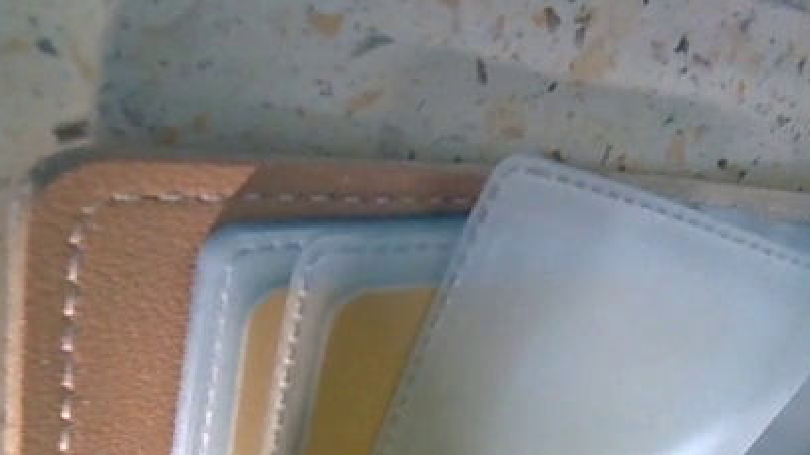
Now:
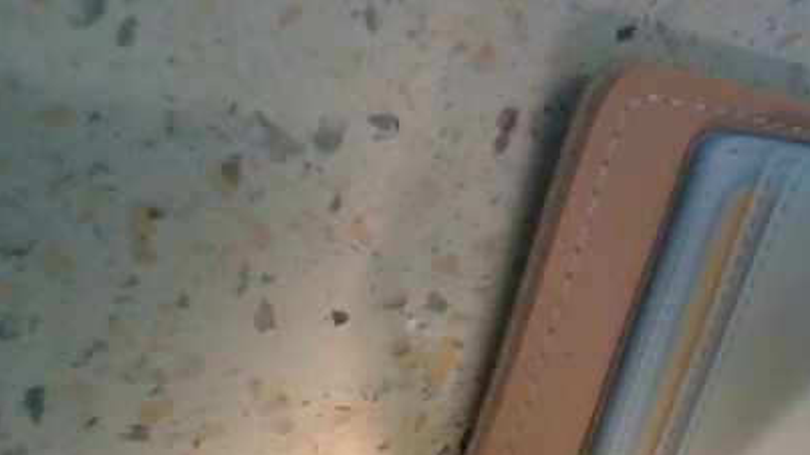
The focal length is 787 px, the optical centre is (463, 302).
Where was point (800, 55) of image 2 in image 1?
[389, 115]
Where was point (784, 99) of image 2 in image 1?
[364, 176]
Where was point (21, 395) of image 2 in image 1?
out of view
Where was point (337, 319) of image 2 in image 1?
out of view
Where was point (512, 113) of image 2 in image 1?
out of view
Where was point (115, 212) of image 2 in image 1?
out of view
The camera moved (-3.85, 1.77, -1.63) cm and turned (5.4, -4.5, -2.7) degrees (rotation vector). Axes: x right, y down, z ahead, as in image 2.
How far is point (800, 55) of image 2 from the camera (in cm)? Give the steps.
In image 1: (389, 115)
Lens distortion: small
Without the rotation = (389, 115) rotated by (-5.4, 4.5, 2.7) degrees = (459, 191)
Disparity in x = 459 - 800 = -341 px
Pixels from centre = 459 - 463 = -4 px
Depth = (focal length · move right - pixels from centre · move ahead) / disparity = (787 · (-3.85) - (-4) · (-1.63)) / (-341) = (-3029.95 - 6.52) / (-341) = -3036.47 / (-341) = 8.9 cm
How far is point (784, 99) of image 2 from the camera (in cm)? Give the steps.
In image 1: (364, 176)
Lens distortion: small
Without the rotation = (364, 176) rotated by (-5.4, 4.5, 2.7) degrees = (431, 249)
Disparity in x = 431 - 784 = -353 px
Pixels from centre = 431 - 463 = -32 px
Depth = (focal length · move right - pixels from centre · move ahead) / disparity = (787 · (-3.85) - (-32) · (-1.63)) / (-353) = (-3029.95 - 52.16) / (-353) = -3082.11 / (-353) = 8.7 cm
